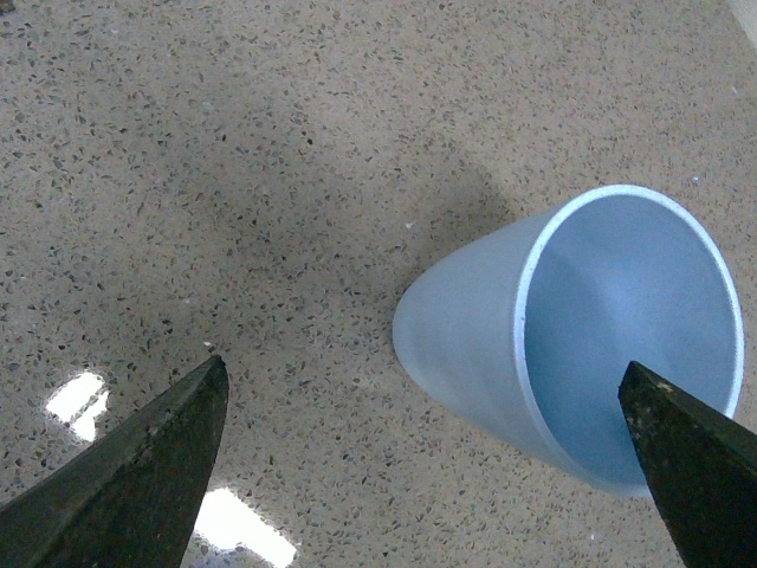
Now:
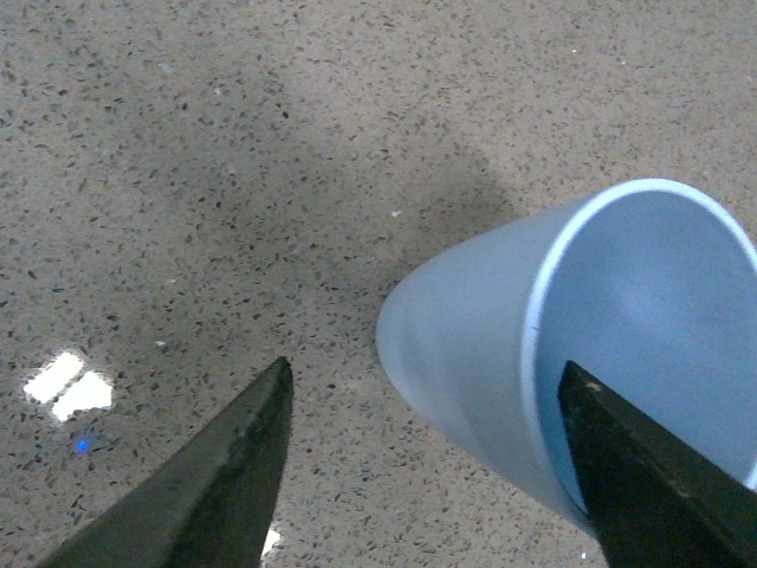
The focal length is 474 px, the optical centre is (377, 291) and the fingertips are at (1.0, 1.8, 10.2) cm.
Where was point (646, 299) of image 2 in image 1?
[628, 294]
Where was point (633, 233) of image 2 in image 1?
[609, 236]
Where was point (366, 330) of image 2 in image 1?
[385, 330]
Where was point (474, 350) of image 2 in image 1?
[478, 340]
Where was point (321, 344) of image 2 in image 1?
[346, 343]
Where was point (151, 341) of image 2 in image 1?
[200, 342]
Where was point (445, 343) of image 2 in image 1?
[454, 335]
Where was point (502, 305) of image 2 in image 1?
[494, 301]
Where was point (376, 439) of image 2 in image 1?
[397, 428]
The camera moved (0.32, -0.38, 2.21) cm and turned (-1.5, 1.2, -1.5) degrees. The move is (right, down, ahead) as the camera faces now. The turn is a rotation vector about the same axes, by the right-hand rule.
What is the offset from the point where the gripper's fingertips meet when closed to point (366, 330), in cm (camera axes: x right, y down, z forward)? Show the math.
Match in image 1: (385, 330)
Lens distortion: small, but the point shifts too little to triangulate reliably
Depth by eye: about 18.3 cm
Right of the camera = (x - centre x) * depth / focal length = (366 - 377) * 18.3 / 474 = -0.4 cm
Down from the camera = (y - centre y) * depth / focal length = (330 - 291) * 18.3 / 474 = 1.5 cm
From the fingertips = (right, down, depth) - fingertips = (-0.4, 1.5, 18.3) - (1.0, 1.8, 10.2) = (-1.4, -0.3, 8.1) cm
Between the fingers? no
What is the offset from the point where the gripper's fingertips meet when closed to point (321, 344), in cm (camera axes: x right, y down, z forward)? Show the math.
Match in image 1: (346, 343)
Lens distortion: small
With the camera's turn undone = (346, 343) rotated by (1.5, -1.2, 1.5) degrees = (335, 330)
Parallax in x = 335 - 321 = 14 px
Pixels from centre = 335 - 377 = -42 px
Depth = (focal length * move right - pixels from centre * move ahead) / parallax = (474 * 0.32 - (-42) * 2.21) / 14 = (151.68 - (-92.82)) / 14 = 244.5 / 14 = 17.5 cm
Right of the camera = (x - centre x) * depth / focal length = (321 - 377) * 17.5 / 474 = -2.1 cm
Down from the camera = (y - centre y) * depth / focal length = (344 - 291) * 17.5 / 474 = 2.0 cm
From the fingertips = (right, down, depth) - fingertips = (-2.1, 2.0, 17.5) - (1.0, 1.8, 10.2) = (-3.1, 0.2, 7.3) cm
Between the fingers? no
